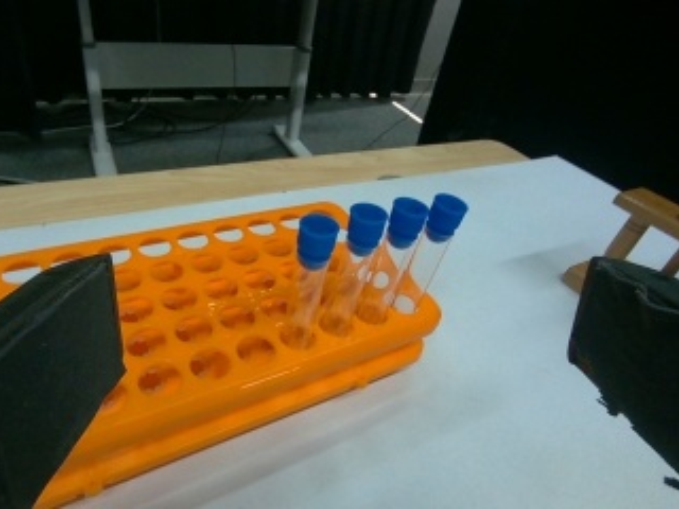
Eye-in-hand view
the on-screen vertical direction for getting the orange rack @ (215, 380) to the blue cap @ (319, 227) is up
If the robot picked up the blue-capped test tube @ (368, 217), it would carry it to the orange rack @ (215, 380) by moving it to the left in the frame.
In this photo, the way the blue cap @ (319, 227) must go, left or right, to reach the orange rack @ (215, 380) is left.
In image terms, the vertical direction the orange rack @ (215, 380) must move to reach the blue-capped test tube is up.
